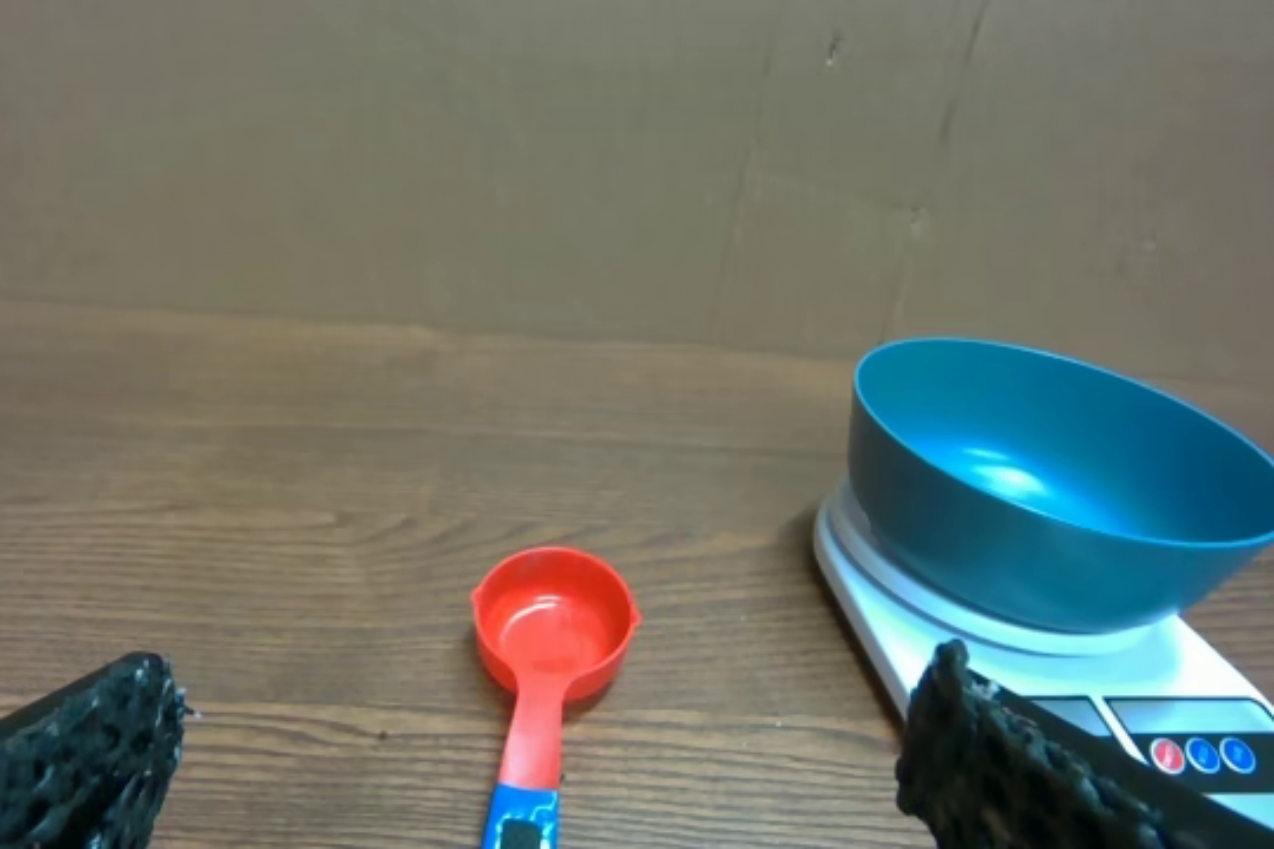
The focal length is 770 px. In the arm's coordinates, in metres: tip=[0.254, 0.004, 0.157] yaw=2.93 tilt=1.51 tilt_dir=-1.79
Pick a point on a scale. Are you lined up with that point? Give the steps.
Scale: at (1143, 685)
Going straight down, the gripper lands: below the image
Gap right in the image ≈ 0.256 m
Gap up in the image ≈ 0.150 m
Image right, in the arm's axes = (cos(yaw), sin(yaw)) = (cos(2.93), sin(2.93)) = (-0.978, 0.210)
Image up, in the arm's axes = (-sin(yaw), cos(yaw)) = (-0.210, -0.978)
Move = gap right · image right + gap up · image up = 0.256 · (-0.978, 0.210) + 0.150 · (-0.210, -0.978) = (-0.282, -0.093) m
Goal = tip + move = (0.254, 0.004) + (-0.282, -0.093) = (-0.028, -0.089) m
Length of the move = √((-0.282)² + (-0.093)²) = 0.297 m
Lined up (within 0.02 m)? 0.297 ≥ 0.02, so no
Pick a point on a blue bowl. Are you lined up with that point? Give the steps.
Blue bowl: at (1067, 498)
Going straight down, the gripper lands: below the image
Gap right in the image ≈ 0.274 m
Gap up in the image ≈ 0.250 m
Image right, in the arm's axes = (cos(yaw), sin(yaw)) = (cos(2.93), sin(2.93)) = (-0.978, 0.210)
Image up, in the arm's axes = (-sin(yaw), cos(yaw)) = (-0.210, -0.978)
Move = gap right · image right + gap up · image up = 0.274 · (-0.978, 0.210) + 0.250 · (-0.210, -0.978) = (-0.320, -0.187) m
Goal = tip + move = (0.254, 0.004) + (-0.320, -0.187) = (-0.066, -0.183) m
Length of the move = √((-0.320)² + (-0.187)²) = 0.371 m
Lined up (within 0.02 m)? 0.371 ≥ 0.02, so no
